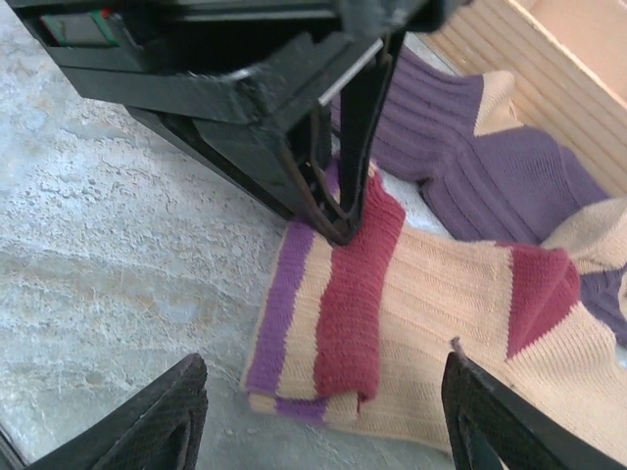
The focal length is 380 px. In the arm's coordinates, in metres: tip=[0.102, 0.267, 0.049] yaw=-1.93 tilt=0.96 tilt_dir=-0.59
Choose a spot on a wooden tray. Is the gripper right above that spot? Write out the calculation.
Wooden tray: pixel (532, 41)
Spot straight below the gripper: (303, 383)
Gap right in the picture ~ 0.120 m
Gap up in the picture ~ 0.176 m
Picture right, in the arm's axes = (cos(yaw), sin(yaw)) = (cos(-1.93), sin(-1.93)) = (-0.352, -0.936)
Picture up, in the arm's axes = (-sin(yaw), cos(yaw)) = (0.936, -0.352)
Move = gap right * picture right + gap up * picture up = 0.120 * (-0.352, -0.936) + 0.176 * (0.936, -0.352) = (0.122, -0.174) m
Target = tip + move = (0.102, 0.267) + (0.122, -0.174) = (0.224, 0.093) m
Length of the move = sqrt(0.122**2 + (-0.174)**2) = 0.213 m
Lined up (within 0.02 m)? 0.213 >= 0.02, so no
